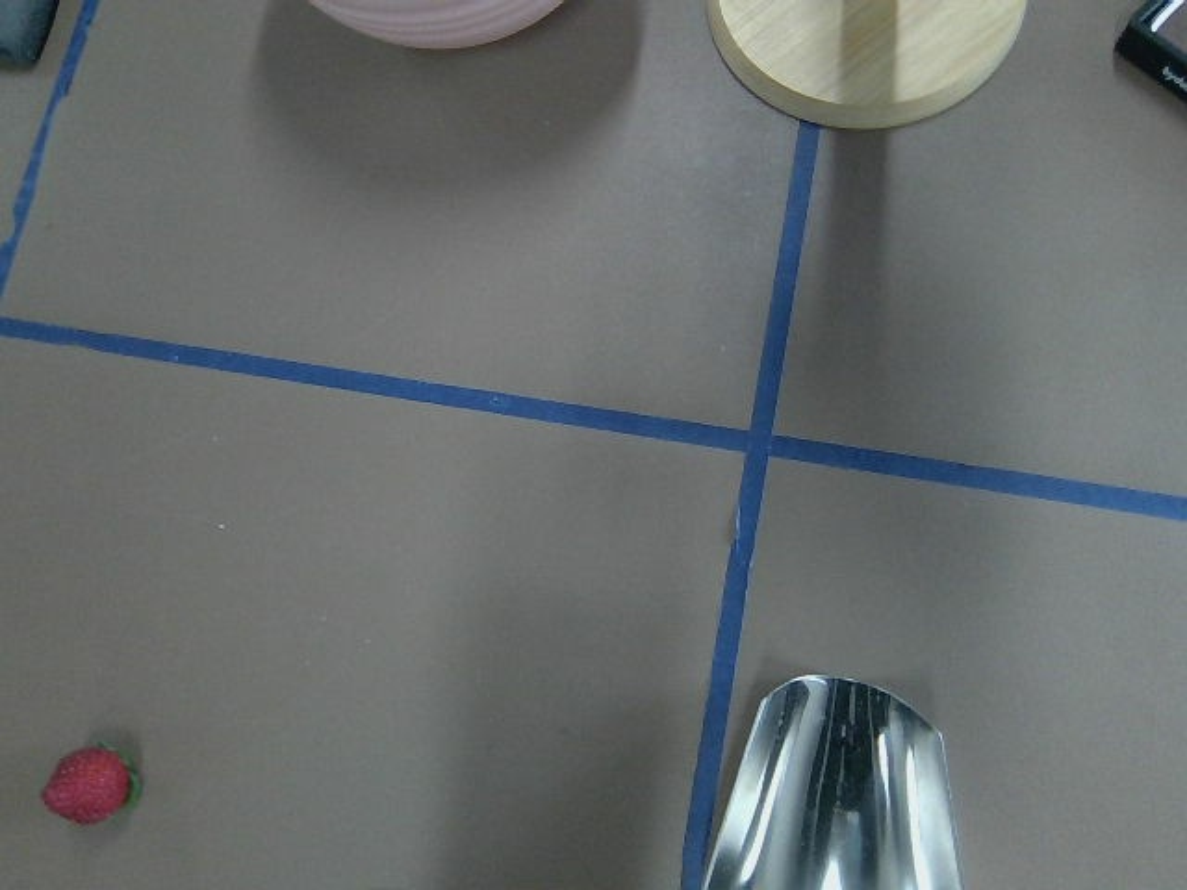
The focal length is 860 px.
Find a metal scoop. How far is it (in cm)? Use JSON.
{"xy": [839, 801], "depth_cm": 34.0}
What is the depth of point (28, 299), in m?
0.45
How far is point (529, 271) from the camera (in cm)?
41.5
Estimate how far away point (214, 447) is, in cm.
41.6
